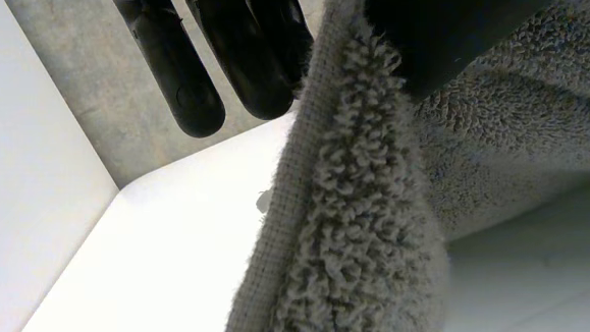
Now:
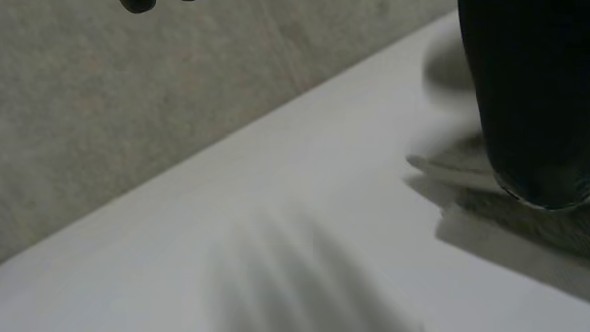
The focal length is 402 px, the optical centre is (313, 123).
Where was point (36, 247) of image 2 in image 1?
[166, 168]
